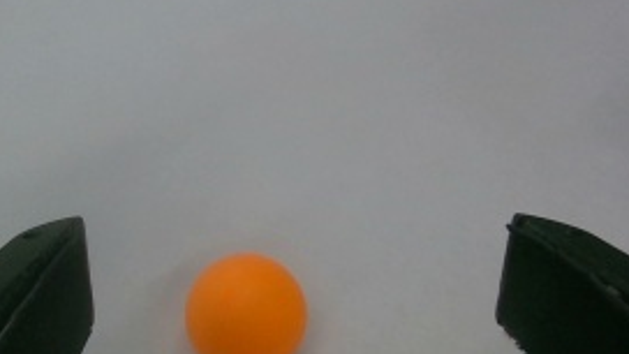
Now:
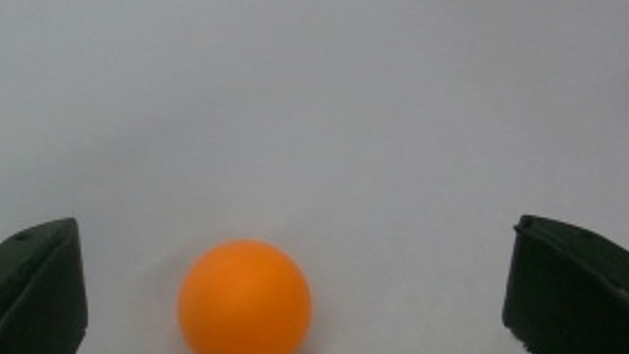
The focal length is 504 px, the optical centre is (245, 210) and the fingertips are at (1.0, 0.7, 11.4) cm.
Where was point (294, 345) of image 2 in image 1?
[291, 349]
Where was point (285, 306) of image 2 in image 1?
[283, 312]
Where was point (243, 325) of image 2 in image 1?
[245, 330]
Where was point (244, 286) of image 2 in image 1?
[244, 294]
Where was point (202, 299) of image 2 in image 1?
[206, 307]
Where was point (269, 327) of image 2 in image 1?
[268, 331]
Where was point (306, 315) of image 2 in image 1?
[302, 321]
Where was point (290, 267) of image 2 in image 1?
[287, 276]
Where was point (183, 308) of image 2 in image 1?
[190, 316]
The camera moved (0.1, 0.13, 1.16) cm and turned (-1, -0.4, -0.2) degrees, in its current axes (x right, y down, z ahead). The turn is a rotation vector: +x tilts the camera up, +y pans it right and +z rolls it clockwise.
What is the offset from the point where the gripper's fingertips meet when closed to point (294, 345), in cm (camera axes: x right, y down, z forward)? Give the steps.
Same point in image 1: (291, 349)
Lens distortion: small
Corrected for the turn = (291, 349) rotated by (1, 0.4, 0.2) degrees = (294, 340)
Shift in y = 340 - 345 = -5 px, too small to triangulate
Estimated depth ≈ 14.3 cm
Right of the camera = (x - centre x) × depth / focal length = (294 - 245) × 14.3 / 504 = 1.4 cm
Down from the camera = (y - centre y) × depth / focal length = (345 - 210) × 14.3 / 504 = 3.8 cm
From the fingertips = (right, down, depth) - fingertips = (1.4, 3.8, 14.3) - (1.0, 0.7, 11.4) = (0.4, 3.1, 2.9) cm
Would closing now pinch that exact spot? no
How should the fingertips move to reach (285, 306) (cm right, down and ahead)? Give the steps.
Same point in image 1: (283, 312)
Lens distortion: small
Corrected for the turn = (283, 312) rotated by (1, 0.4, 0.2) degrees = (286, 303)
Shift in y = 303 - 306 = -3 px, too small to triangulate
Estimated depth ≈ 13.9 cm
Right of the camera = (x - centre x) × depth / focal length = (285 - 245) × 13.9 / 504 = 1.1 cm
Down from the camera = (y - centre y) × depth / focal length = (306 - 210) × 13.9 / 504 = 2.6 cm
From the fingertips = (right, down, depth) - fingertips = (1.1, 2.6, 13.9) - (1.0, 0.7, 11.4) = (0.1, 1.9, 2.5) cm
Would closing now pinch that exact spot? no
